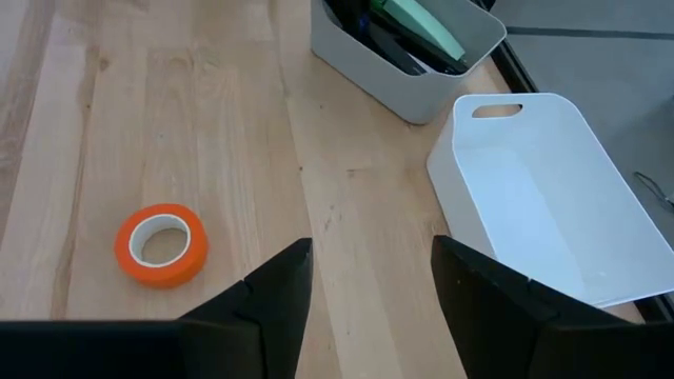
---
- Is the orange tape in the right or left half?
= left
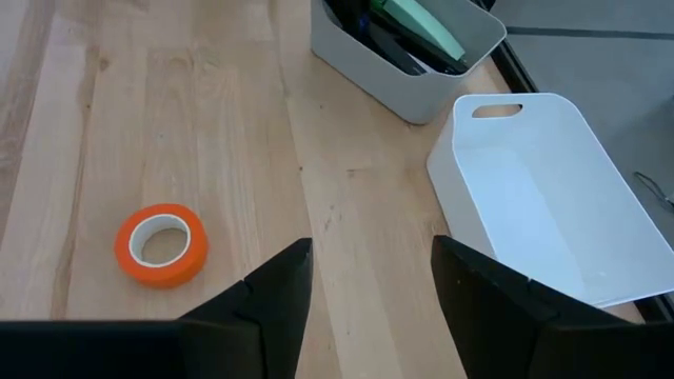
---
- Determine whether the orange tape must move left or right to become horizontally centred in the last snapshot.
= right
